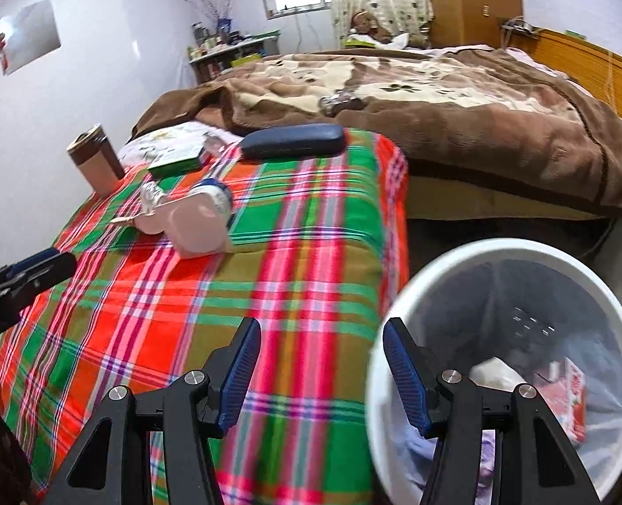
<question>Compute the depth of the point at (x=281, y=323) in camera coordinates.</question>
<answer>17.8 centimetres</answer>
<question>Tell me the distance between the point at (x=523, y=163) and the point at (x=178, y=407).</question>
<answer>68.5 centimetres</answer>
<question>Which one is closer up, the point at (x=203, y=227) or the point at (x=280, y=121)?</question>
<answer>the point at (x=203, y=227)</answer>
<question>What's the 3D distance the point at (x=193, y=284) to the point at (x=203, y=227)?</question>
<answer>4.9 centimetres</answer>
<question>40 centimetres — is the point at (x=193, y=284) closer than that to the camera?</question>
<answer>yep</answer>
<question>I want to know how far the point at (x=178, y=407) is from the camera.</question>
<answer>6.0 centimetres</answer>
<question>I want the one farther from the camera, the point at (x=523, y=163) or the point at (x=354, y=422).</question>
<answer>the point at (x=523, y=163)</answer>
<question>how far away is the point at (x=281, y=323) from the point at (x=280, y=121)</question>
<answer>51.1 centimetres</answer>
